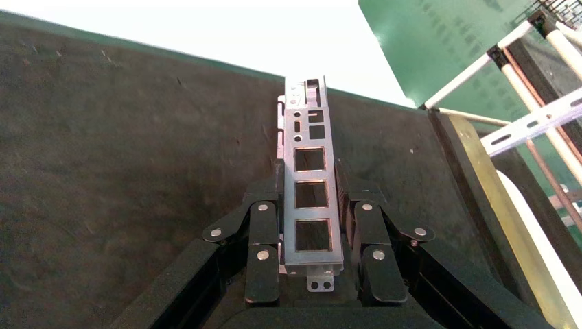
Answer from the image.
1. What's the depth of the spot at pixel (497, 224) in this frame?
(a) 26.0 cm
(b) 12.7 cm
a
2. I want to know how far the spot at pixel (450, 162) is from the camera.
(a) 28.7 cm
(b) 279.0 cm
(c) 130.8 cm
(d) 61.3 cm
a
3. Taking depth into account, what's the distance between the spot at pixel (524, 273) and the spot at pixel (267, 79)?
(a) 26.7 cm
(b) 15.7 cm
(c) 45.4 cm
a
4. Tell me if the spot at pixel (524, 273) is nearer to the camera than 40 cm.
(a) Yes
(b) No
a
